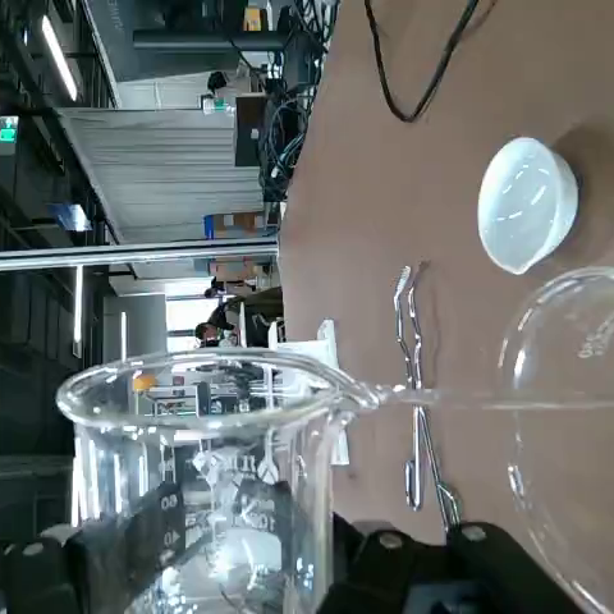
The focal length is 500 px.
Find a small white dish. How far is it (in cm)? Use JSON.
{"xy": [528, 195], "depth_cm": 25.0}
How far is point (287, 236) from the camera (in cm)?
116.9
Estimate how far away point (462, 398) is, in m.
0.366
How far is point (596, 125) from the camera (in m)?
0.228
